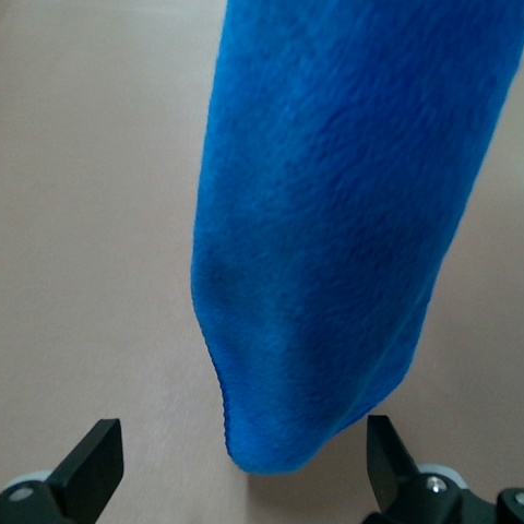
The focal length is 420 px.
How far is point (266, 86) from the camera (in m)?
0.09
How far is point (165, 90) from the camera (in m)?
0.50
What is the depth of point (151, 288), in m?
0.32
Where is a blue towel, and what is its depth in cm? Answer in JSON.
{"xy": [355, 108], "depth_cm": 8.7}
